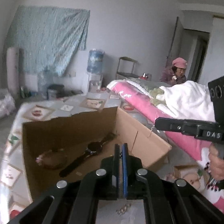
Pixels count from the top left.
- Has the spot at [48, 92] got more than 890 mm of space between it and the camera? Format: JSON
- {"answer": true}
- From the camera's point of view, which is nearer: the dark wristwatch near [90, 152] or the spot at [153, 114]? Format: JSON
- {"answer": "dark wristwatch near [90, 152]"}
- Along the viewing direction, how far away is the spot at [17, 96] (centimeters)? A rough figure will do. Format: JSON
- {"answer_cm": 147}
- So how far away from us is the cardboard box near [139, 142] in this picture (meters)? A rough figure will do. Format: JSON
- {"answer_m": 0.35}
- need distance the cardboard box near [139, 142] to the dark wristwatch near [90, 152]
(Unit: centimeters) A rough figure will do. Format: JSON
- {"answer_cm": 14}
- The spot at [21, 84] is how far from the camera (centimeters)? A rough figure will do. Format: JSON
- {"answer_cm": 160}
